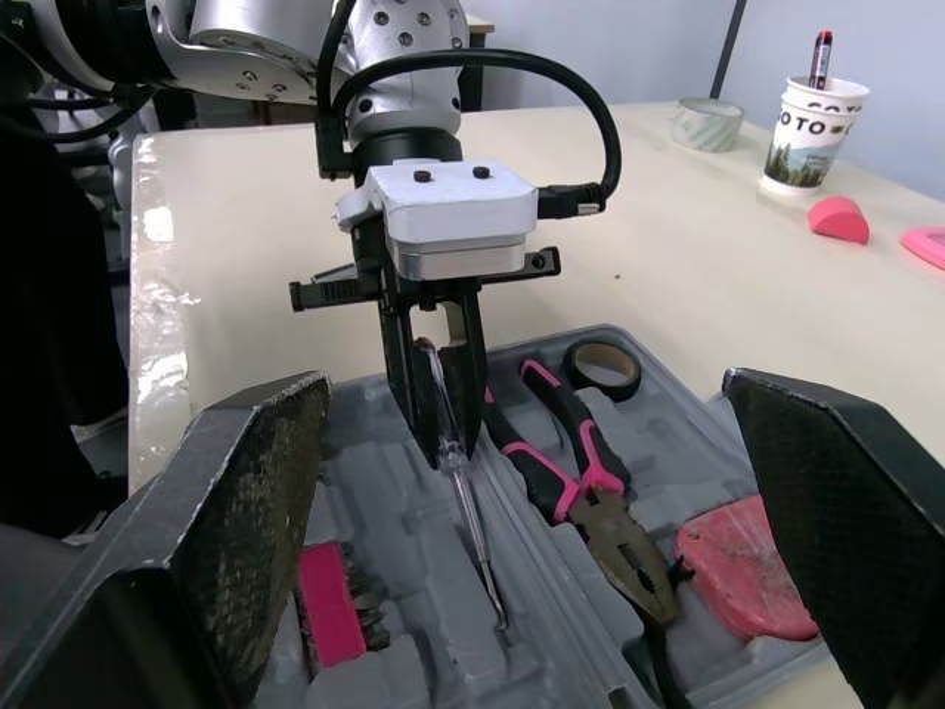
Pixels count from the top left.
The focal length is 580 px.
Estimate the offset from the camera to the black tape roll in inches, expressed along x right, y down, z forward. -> (2.8, 0.2, 12.8)
